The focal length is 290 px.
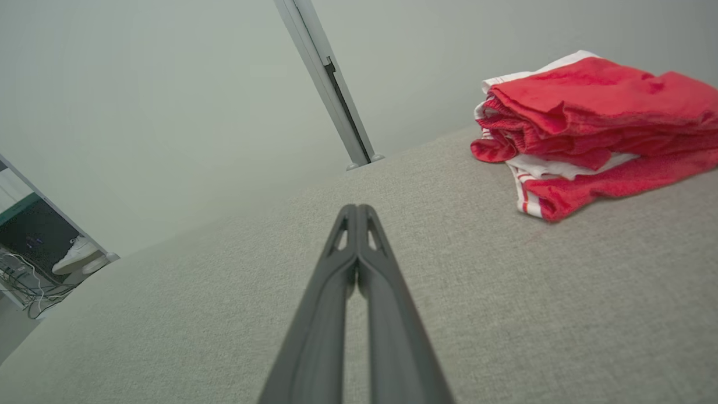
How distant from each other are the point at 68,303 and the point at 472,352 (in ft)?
2.30

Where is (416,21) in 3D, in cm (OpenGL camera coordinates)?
(11.8, 36.8, -56.7)

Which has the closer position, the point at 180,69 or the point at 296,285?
the point at 296,285

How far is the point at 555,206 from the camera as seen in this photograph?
0.702 feet

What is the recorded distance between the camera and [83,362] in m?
0.32

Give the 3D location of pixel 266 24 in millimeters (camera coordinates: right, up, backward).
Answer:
(-194, 373, -585)

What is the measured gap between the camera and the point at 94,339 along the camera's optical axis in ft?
1.14

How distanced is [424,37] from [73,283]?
2113 millimetres

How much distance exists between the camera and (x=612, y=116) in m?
0.19

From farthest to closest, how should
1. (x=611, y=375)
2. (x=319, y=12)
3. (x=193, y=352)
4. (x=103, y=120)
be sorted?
(x=103, y=120)
(x=319, y=12)
(x=193, y=352)
(x=611, y=375)

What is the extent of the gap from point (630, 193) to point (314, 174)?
0.67 m

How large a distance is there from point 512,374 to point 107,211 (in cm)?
119.0

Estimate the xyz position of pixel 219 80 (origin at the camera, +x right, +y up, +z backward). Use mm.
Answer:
(-325, 286, -655)

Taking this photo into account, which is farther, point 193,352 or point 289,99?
point 289,99

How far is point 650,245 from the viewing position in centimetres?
17.9

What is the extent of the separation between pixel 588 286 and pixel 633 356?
0.04m

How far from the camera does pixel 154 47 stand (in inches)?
24.42

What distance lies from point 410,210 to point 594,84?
206 millimetres

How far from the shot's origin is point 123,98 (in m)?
0.69

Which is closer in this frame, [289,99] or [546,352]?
[546,352]

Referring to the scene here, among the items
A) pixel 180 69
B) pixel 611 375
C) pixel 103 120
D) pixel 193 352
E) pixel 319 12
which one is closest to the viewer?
pixel 611 375

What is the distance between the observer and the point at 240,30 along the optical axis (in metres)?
0.59

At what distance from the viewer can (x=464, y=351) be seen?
17.4cm
